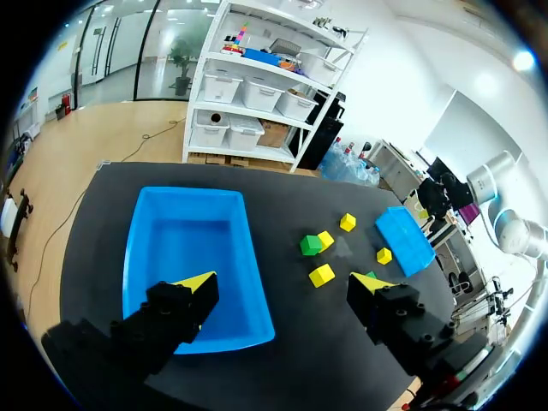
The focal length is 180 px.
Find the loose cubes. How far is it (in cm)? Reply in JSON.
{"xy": [322, 275], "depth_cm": 30.1}
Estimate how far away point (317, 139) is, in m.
1.78
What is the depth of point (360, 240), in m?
0.46
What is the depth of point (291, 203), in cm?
44.0
